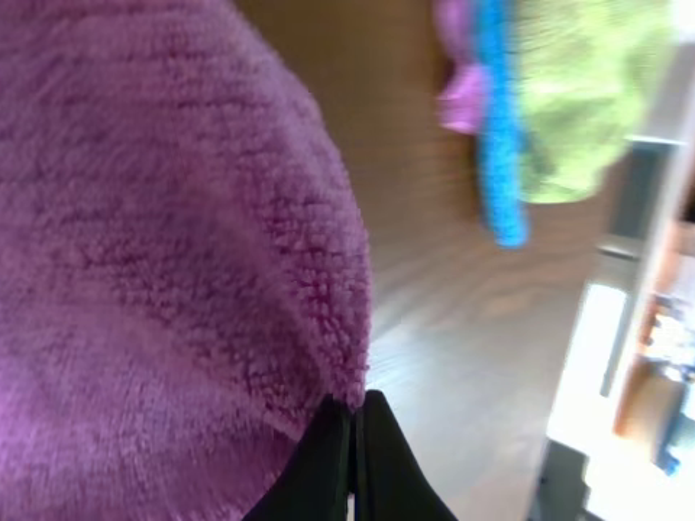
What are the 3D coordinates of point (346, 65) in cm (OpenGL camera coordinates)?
(0.0, 8.9, -21.4)

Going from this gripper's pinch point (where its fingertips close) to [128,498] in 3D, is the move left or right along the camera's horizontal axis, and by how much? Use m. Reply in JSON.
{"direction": "left", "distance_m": 0.060}

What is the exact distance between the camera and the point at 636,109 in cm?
26.9

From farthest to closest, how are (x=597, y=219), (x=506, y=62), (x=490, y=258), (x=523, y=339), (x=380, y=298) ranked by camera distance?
(x=597, y=219)
(x=523, y=339)
(x=490, y=258)
(x=380, y=298)
(x=506, y=62)

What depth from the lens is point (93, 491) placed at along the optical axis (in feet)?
0.415

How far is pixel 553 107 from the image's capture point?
0.253 metres

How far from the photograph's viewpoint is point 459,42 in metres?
0.243

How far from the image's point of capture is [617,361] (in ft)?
2.756

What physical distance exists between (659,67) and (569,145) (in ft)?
0.245

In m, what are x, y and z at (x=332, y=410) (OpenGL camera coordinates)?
(-0.003, -0.026, -0.083)

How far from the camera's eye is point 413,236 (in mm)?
284

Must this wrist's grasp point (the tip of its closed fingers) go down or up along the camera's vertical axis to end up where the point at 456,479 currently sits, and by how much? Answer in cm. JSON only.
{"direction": "down", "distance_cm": 16.4}

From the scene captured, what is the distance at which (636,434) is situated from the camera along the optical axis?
89.3 cm

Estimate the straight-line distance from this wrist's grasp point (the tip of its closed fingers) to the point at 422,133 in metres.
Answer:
0.204

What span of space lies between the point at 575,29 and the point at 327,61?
120mm

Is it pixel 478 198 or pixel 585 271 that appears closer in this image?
pixel 478 198

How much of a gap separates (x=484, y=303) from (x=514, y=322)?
0.072 metres

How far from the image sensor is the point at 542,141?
264 millimetres

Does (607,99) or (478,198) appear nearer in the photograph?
(607,99)

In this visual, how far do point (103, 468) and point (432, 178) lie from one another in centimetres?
22.1

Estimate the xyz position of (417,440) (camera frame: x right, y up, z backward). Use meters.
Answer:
(0.053, -0.136, -0.354)

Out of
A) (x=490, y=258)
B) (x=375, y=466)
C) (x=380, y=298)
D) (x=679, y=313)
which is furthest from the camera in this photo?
(x=679, y=313)

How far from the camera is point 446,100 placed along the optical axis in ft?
0.858

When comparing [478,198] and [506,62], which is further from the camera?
[478,198]

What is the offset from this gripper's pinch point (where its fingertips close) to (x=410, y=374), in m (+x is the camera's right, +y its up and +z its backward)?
(0.043, -0.043, -0.226)

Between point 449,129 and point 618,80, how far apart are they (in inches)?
3.66

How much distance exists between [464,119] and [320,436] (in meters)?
0.236
